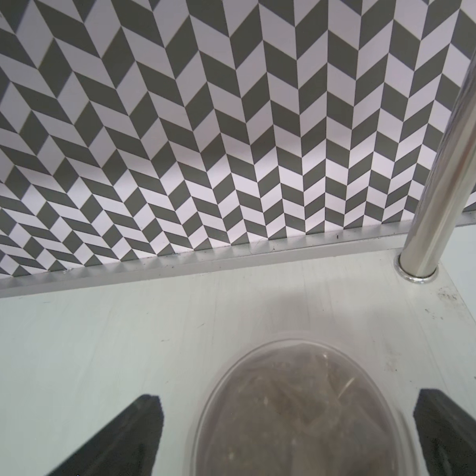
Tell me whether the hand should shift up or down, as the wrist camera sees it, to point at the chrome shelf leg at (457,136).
That's a move up.
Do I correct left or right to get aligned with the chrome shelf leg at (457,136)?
right
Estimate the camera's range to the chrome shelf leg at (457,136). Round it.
It's roughly 0.13 meters from the lens.
